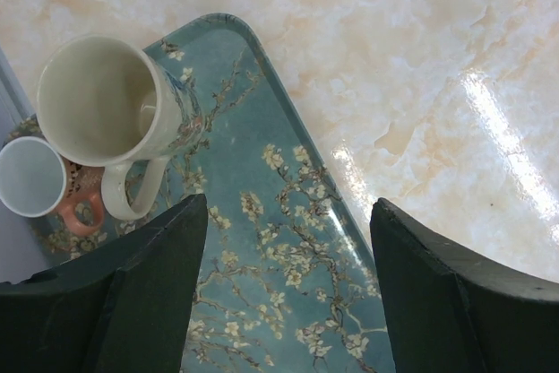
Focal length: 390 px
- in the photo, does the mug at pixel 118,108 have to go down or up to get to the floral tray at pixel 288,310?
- Down
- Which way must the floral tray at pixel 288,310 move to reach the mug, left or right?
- Left
